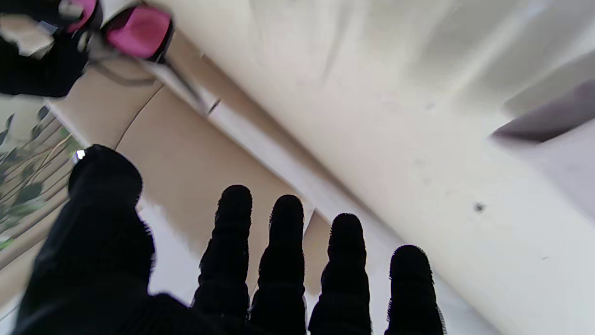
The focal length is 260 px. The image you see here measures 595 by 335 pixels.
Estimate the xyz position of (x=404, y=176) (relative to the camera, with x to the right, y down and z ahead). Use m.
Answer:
(0.123, 0.010, 0.313)

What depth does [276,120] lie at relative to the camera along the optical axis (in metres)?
0.534

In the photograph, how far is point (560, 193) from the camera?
0.546 ft

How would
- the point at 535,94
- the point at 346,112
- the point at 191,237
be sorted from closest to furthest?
1. the point at 535,94
2. the point at 346,112
3. the point at 191,237

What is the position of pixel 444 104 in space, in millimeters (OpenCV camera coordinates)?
(101, -43, 188)

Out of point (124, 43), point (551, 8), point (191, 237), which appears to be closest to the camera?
point (551, 8)

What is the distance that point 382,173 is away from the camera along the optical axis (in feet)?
1.171

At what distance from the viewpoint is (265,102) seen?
526 millimetres

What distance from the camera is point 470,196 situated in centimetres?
24.3

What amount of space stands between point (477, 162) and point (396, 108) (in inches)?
2.91

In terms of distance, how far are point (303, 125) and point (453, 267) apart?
0.324 m

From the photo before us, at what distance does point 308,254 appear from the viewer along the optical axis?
467 mm

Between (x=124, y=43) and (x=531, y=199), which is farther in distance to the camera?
(x=124, y=43)

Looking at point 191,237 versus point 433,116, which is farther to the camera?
point 191,237

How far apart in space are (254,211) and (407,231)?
0.269m

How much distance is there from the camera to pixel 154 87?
54.6 centimetres

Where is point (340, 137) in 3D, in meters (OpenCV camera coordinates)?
(0.060, -0.042, 0.376)

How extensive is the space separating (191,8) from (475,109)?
1.572 ft

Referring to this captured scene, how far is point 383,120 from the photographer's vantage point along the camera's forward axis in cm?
26.1

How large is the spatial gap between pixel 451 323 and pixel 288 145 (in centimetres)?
42.3

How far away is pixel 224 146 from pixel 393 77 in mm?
387

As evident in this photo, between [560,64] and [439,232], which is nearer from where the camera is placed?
[560,64]

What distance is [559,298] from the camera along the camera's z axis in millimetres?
245
